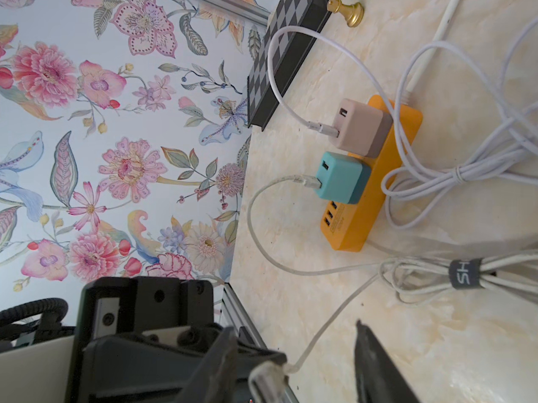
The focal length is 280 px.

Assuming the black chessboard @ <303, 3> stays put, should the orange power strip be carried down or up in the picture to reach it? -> up
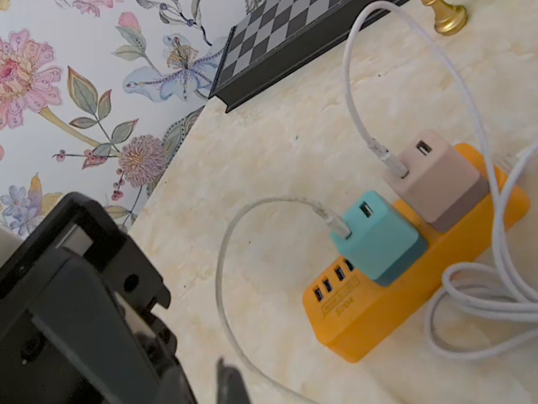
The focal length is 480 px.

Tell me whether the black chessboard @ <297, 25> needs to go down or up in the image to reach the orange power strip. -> down
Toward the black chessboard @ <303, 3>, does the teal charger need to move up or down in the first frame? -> up
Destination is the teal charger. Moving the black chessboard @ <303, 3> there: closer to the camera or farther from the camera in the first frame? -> closer
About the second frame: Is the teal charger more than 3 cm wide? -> yes
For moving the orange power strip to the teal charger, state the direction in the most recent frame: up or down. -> up
